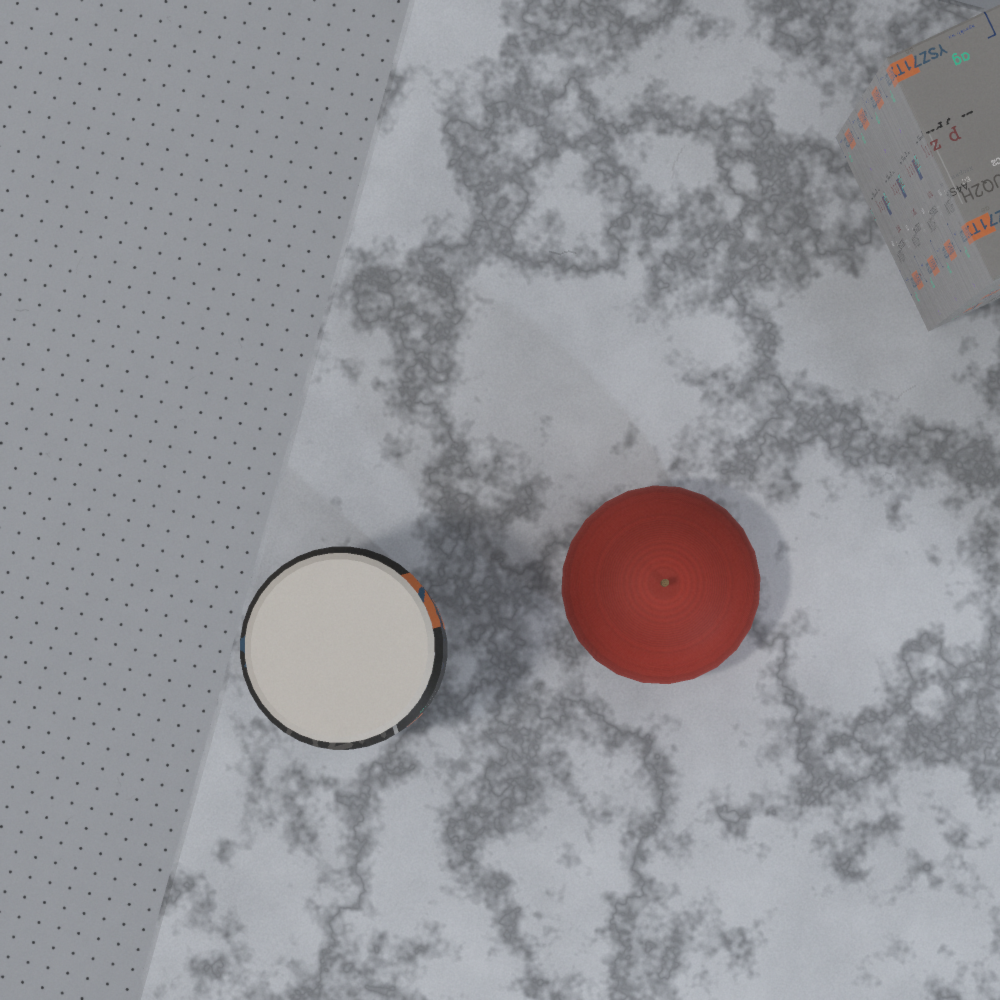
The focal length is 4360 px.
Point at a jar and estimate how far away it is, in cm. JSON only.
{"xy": [342, 648], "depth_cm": 136.1}
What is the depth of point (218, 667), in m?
2.192
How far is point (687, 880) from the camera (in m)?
1.504
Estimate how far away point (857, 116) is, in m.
1.436
